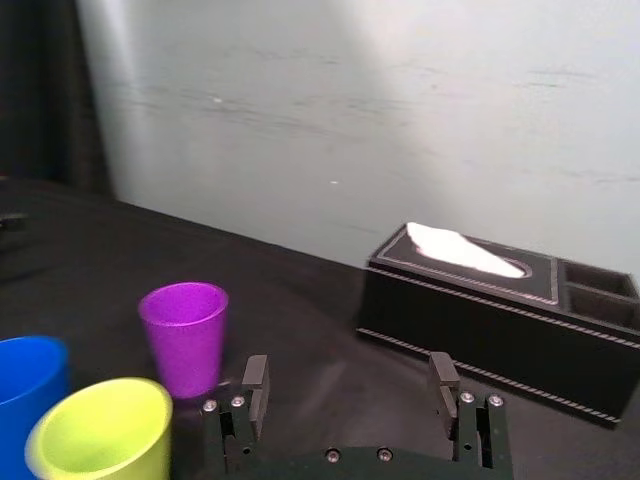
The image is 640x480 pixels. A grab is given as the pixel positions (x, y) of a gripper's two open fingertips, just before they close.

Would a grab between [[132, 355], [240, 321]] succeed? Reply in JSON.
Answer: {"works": true}

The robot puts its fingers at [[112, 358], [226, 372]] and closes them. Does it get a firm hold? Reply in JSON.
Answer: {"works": false, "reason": "slips"}

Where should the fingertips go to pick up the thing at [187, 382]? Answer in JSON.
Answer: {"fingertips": [[130, 339], [238, 323]]}

